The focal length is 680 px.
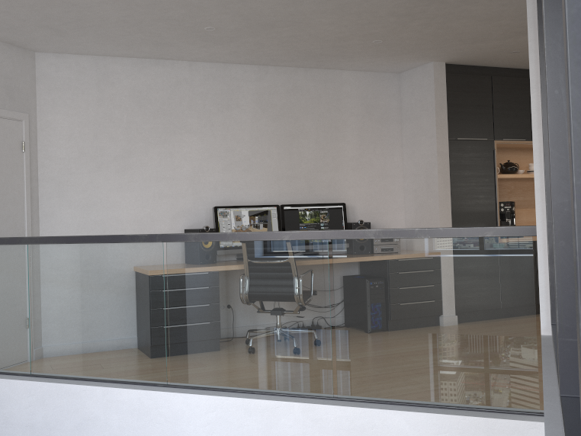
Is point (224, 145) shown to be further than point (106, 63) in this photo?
Yes

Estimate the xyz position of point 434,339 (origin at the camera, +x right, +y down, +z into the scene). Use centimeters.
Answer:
(72, 61, 345)

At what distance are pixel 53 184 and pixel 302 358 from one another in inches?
129

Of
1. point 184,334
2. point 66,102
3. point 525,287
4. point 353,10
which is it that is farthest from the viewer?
point 66,102

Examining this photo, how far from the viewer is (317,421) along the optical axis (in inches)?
140

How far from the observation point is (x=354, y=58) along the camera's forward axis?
665 cm

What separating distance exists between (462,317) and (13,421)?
9.34ft

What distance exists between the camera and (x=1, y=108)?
5.45m

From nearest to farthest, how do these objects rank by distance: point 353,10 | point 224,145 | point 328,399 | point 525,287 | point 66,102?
point 525,287, point 328,399, point 353,10, point 66,102, point 224,145

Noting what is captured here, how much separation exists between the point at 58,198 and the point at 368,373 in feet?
11.7

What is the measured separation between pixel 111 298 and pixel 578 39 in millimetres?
3670

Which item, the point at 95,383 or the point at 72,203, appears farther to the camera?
the point at 72,203

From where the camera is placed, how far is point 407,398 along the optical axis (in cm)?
351

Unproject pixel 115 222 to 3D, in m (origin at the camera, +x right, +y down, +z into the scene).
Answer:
(-1.61, 0.04, 6.15)

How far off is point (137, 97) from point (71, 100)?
609 millimetres

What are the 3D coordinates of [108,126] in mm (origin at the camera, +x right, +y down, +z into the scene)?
(-1674, -845, 6125)

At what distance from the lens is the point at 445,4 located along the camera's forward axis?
5.02 metres

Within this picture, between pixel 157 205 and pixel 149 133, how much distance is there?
2.23 feet

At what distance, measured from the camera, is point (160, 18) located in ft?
16.5

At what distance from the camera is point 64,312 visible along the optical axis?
4.22m

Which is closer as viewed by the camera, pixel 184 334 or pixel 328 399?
pixel 328 399

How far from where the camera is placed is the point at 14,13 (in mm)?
4730

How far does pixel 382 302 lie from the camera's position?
3540 millimetres
